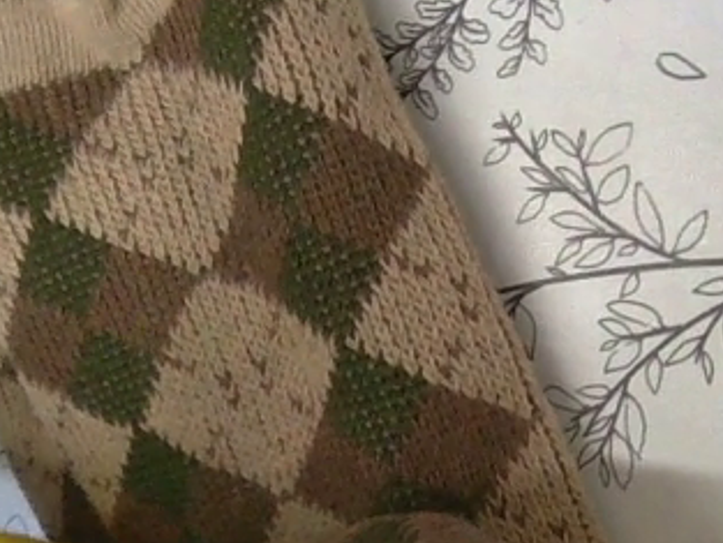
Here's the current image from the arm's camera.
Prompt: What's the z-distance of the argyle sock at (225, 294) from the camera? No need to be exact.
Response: I'd estimate 5in.

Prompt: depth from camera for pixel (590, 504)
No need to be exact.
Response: 4in from the camera.

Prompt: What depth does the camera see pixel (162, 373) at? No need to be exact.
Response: Estimated at 5in.

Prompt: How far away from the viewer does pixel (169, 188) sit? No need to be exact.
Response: It's about 5in away.

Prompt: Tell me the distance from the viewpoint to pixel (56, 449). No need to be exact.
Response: Roughly 5in from the viewpoint.

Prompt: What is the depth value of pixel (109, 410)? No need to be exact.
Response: About 5in.

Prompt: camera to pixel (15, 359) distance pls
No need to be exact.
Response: Around 5in.

